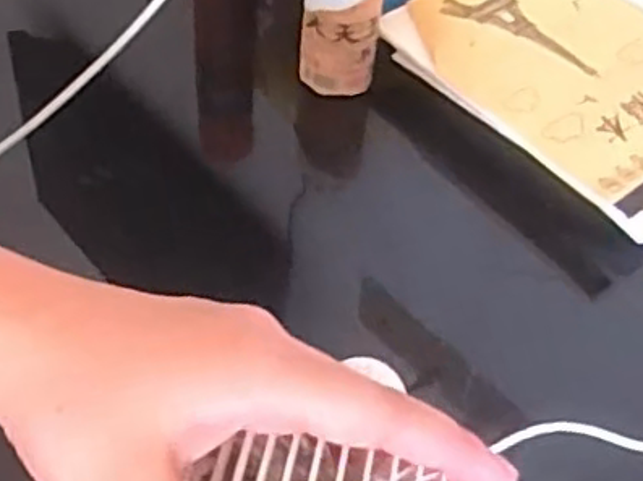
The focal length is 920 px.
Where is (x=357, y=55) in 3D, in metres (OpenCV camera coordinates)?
(0.024, -0.127, 0.621)

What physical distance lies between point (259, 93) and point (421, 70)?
0.28 metres

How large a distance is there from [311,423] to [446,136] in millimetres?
468

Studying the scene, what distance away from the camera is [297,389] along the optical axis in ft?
0.81

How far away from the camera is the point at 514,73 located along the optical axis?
1.998 ft

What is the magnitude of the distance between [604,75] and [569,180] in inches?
3.72

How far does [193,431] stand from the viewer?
0.24m

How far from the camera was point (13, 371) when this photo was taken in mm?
232

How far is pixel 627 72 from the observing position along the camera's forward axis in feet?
2.00

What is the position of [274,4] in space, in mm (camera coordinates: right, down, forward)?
(-43, -219, 832)

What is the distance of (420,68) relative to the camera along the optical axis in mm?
631

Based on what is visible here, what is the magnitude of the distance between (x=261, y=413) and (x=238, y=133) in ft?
2.20

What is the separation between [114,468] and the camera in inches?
9.02

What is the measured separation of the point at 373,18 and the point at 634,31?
18.3 cm

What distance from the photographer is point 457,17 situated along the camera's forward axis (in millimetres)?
647

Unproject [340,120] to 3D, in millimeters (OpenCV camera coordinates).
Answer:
(15, -96, 730)

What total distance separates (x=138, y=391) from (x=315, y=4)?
416 mm

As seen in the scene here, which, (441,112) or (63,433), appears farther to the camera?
(441,112)

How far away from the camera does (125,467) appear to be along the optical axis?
22.9 cm
